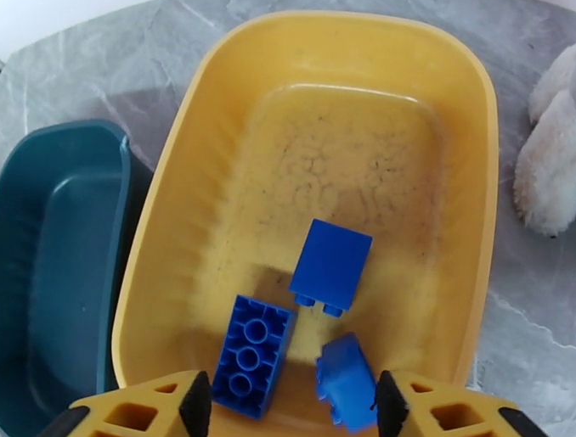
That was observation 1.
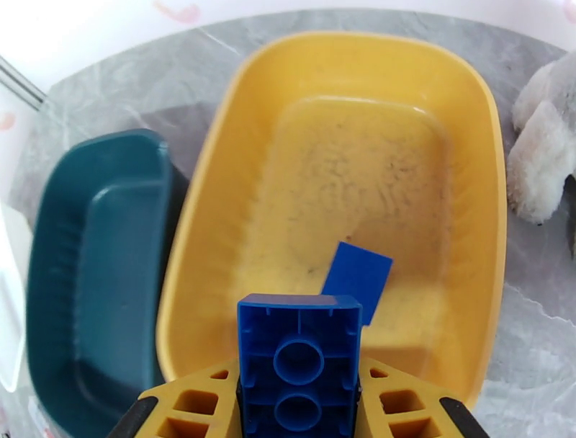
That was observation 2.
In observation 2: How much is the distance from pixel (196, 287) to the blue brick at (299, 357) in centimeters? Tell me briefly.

Looks like 10.8 centimetres.

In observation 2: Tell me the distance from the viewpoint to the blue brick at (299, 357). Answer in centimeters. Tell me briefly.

Its depth is about 7.0 centimetres.

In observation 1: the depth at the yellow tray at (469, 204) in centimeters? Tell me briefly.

Approximately 16.1 centimetres.

